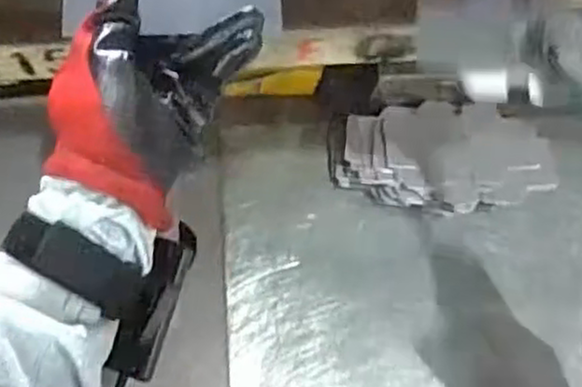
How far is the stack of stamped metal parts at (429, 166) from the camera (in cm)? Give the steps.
Endpoints: (328, 158), (554, 158)
True size: about 16.6 cm
Size in the image = 554 - 328 = 226 px
Focal length: about 740 px
Distance = focal length * true size / size in the image = 740 * 16.6 / 226 = 54.4 cm
